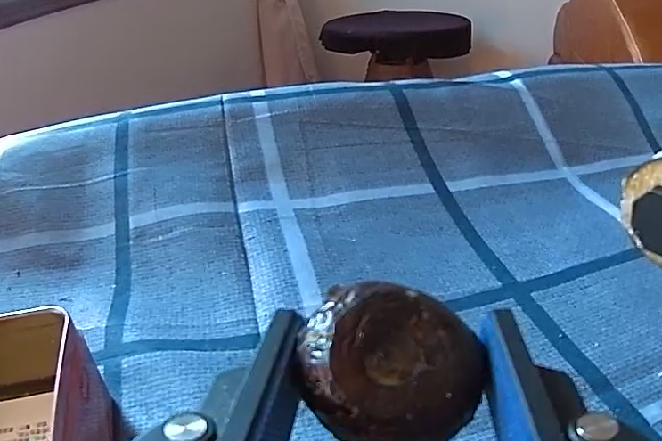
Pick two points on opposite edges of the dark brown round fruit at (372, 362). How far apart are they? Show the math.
True span ≈ 3.7 cm
Edges: (303, 332), (475, 409)
Span in pixels = √((475 − 303)² + (409 − 332)²) = 188 px
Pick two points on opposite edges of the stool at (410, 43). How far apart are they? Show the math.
True span ≈ 56.0 cm
Edges: (325, 48), (471, 40)
Span in pixels = √((471 − 325)² + (48 − 40)²) = 146 px
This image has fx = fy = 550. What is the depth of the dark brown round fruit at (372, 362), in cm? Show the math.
Depth = focal length × true span / span in pixels = 550 × 3.7 / 188 = 10.8 cm
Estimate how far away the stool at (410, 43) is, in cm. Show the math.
Depth = focal length × true span / span in pixels = 550 × 56.0 / 146 = 211.0 cm
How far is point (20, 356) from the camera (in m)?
0.187
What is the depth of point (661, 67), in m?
0.487
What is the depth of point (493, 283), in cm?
28.4
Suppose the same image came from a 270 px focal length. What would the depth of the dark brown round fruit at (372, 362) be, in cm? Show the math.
Depth = focal length × true span / span in pixels = 270 × 3.7 / 188 = 5.3 cm
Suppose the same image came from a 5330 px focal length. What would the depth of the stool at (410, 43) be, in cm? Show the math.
Depth = focal length × true span / span in pixels = 5330 × 56.0 / 146 = 2044.4 cm
